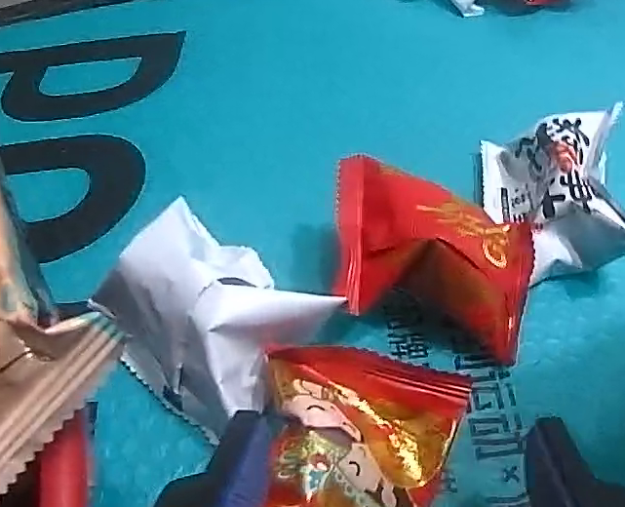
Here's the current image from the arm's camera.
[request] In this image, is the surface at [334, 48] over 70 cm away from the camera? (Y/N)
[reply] N
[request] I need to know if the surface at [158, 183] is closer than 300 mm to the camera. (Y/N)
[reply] Y
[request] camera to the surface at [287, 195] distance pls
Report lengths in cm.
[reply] I'd say 22.9 cm.
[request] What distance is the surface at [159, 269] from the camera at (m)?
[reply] 0.155 m from the camera.
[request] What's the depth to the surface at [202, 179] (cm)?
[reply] Roughly 23.8 cm.
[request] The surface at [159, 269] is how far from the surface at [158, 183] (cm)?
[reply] It comes to 9.2 cm.
